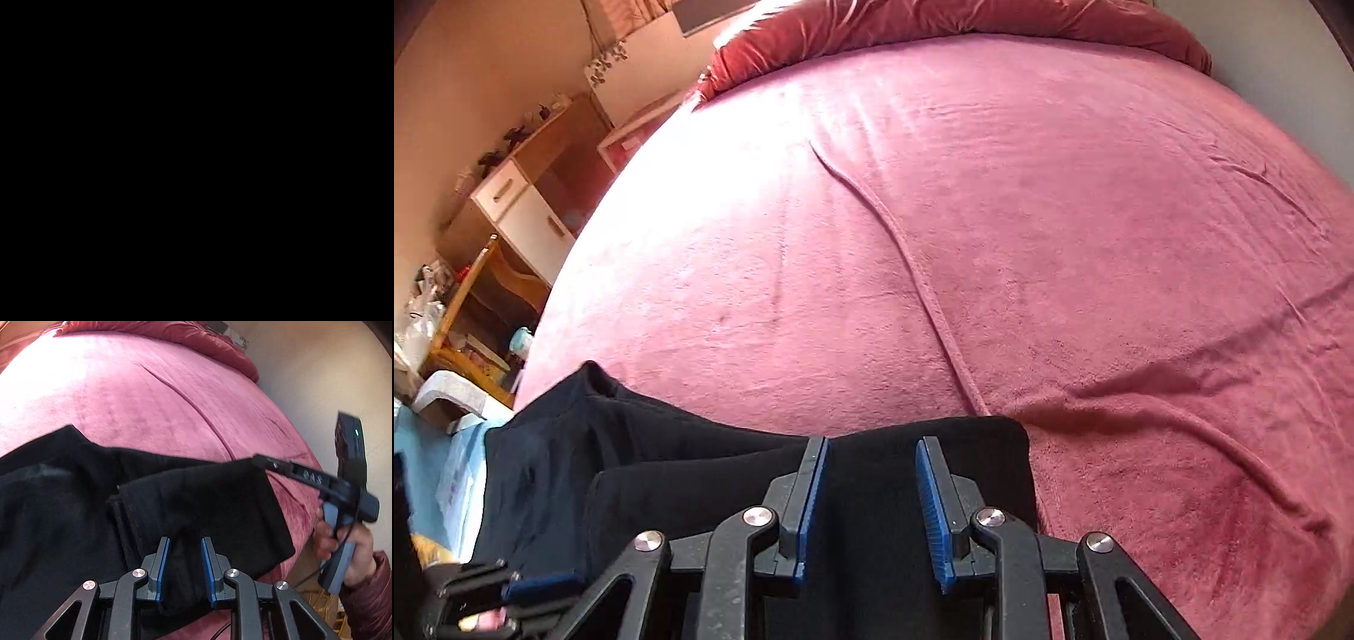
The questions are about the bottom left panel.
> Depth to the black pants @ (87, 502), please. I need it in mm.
About 141mm.
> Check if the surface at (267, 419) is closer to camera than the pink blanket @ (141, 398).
nope
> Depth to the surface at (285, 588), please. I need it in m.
About 0.060m from the camera.
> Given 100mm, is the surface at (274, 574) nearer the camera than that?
nope
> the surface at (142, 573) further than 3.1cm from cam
yep
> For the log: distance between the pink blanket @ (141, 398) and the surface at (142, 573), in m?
Close to 0.305m.
